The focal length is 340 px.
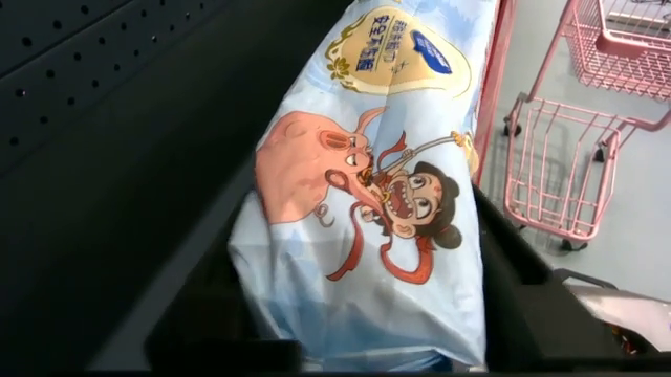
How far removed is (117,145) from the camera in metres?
0.273

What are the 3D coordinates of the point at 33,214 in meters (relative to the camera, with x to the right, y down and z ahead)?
(-0.201, 0.013, 0.232)

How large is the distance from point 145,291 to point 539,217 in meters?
1.465

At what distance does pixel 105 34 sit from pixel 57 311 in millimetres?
223

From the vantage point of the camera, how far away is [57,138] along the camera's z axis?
270mm

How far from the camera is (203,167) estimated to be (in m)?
0.263

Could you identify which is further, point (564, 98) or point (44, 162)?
point (564, 98)

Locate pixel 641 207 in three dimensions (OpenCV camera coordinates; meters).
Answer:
(1.299, 0.057, 1.443)

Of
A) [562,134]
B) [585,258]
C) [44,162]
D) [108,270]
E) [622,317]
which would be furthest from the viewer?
[562,134]

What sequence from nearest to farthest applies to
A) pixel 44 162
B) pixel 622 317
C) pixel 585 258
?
pixel 44 162 < pixel 622 317 < pixel 585 258

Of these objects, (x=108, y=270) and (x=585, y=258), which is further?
(x=585, y=258)

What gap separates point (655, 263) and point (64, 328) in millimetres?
1784

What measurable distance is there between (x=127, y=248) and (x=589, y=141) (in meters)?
1.985

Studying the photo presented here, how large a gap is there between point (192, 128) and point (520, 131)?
1.701m

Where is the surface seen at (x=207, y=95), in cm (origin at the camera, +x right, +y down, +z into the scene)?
(-11.3, -8.9, 31.1)

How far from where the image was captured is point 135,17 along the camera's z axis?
1.009 ft

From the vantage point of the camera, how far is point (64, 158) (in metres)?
0.261

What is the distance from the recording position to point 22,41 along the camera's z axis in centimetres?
24.4

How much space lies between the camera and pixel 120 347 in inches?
7.23

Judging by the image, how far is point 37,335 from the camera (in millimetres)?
188

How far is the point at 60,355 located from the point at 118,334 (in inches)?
1.12

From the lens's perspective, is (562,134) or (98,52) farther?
(562,134)

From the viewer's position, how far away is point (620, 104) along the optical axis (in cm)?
176.7
